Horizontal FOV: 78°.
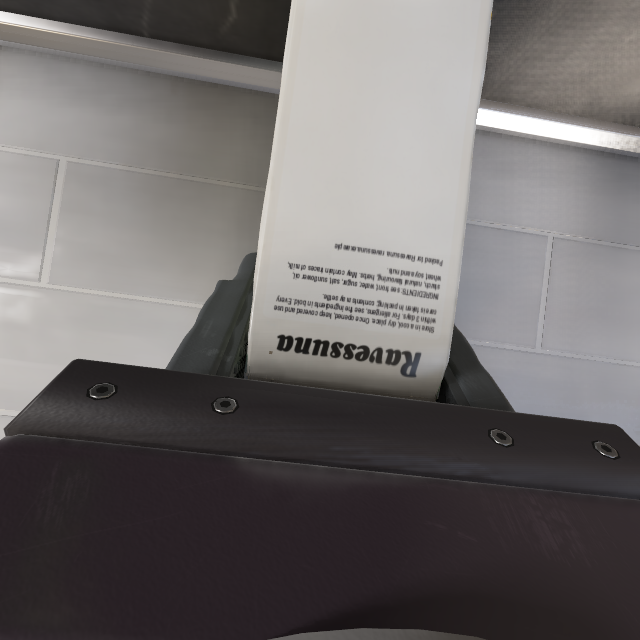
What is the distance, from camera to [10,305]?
0.734ft

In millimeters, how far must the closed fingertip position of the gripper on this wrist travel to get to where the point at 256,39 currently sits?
143

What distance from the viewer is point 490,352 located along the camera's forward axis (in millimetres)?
245

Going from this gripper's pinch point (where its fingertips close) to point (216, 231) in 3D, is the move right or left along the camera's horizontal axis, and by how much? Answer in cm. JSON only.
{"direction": "left", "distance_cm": 6.6}

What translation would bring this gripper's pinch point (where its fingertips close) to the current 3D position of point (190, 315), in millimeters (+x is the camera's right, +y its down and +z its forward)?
(-80, 13, 46)

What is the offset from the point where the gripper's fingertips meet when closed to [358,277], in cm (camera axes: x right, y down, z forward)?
(0.6, 0.5, -8.6)

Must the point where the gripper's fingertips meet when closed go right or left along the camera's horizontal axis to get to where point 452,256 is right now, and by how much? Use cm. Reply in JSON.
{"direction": "right", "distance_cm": 3.0}

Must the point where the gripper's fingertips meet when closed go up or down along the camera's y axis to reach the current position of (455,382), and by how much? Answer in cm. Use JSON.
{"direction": "down", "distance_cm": 3.2}

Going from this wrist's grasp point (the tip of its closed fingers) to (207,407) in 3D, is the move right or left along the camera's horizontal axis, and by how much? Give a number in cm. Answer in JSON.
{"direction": "left", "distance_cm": 2.3}

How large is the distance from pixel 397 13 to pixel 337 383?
3.79 inches

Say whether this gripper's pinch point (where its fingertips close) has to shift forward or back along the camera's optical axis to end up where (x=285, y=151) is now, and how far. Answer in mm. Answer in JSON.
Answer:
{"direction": "back", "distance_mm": 87}

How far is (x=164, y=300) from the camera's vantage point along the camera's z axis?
0.758 ft

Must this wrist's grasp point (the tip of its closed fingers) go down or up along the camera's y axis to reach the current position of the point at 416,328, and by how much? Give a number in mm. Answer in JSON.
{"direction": "down", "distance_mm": 17}

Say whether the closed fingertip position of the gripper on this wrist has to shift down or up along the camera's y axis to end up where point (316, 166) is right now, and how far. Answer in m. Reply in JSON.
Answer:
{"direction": "up", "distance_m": 0.023}

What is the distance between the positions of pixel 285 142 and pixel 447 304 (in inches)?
2.29

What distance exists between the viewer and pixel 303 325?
0.320ft

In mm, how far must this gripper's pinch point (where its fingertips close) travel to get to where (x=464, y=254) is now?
109

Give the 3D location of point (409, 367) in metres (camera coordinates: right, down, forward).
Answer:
(0.023, 0.012, 0.099)

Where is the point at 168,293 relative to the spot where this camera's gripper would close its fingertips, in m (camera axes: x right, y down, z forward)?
(-0.093, 0.000, 0.045)

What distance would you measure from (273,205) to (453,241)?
0.047m
